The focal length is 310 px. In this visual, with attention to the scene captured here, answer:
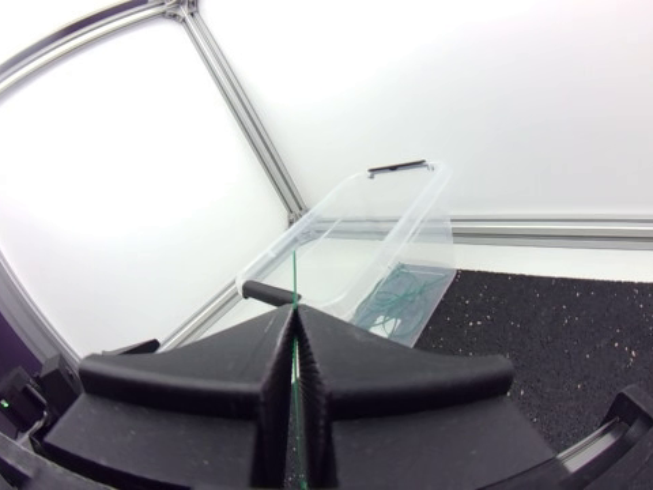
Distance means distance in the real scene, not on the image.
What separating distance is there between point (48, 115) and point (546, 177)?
98.4cm

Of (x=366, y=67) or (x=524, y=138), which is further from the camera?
(x=366, y=67)

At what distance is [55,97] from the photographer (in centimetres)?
43.2

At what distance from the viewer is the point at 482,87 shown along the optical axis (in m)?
0.38

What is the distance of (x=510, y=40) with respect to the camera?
30.0 cm

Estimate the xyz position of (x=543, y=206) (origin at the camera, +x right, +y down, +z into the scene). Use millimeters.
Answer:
(370, -59, 427)

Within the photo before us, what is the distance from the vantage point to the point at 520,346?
0.30 m

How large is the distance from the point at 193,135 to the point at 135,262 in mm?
338

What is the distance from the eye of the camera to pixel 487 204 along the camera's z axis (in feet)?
1.66

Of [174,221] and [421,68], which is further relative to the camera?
[174,221]

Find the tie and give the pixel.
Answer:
(294, 271)

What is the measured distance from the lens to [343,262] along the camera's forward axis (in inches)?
19.84

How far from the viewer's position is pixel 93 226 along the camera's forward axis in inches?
21.11

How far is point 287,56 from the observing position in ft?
1.84

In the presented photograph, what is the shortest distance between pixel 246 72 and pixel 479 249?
0.66 meters

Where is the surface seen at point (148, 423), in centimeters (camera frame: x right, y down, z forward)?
(-2.5, 2.7, 3.4)

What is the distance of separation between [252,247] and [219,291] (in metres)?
0.15

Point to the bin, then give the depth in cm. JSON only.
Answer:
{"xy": [339, 219], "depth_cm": 49.6}

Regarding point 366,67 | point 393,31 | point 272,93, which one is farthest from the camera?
point 272,93
